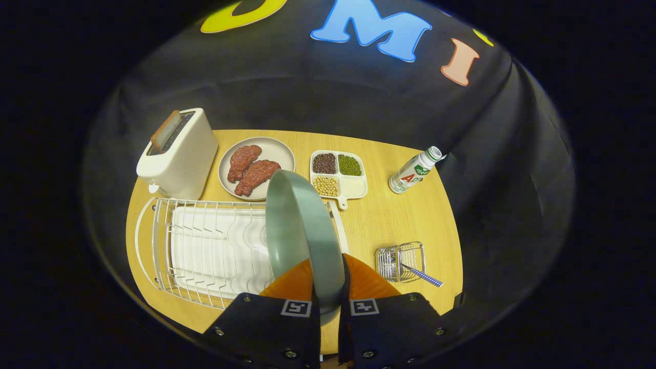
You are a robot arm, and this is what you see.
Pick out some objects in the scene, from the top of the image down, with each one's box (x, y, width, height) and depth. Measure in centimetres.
white round plate: [218, 137, 77, 64]; 44.0 cm
white divided tray: [310, 150, 58, 60]; 43.9 cm
white divided tray: [169, 207, 104, 92]; 27.6 cm
metal wire basket: [375, 241, 51, 42]; 32.2 cm

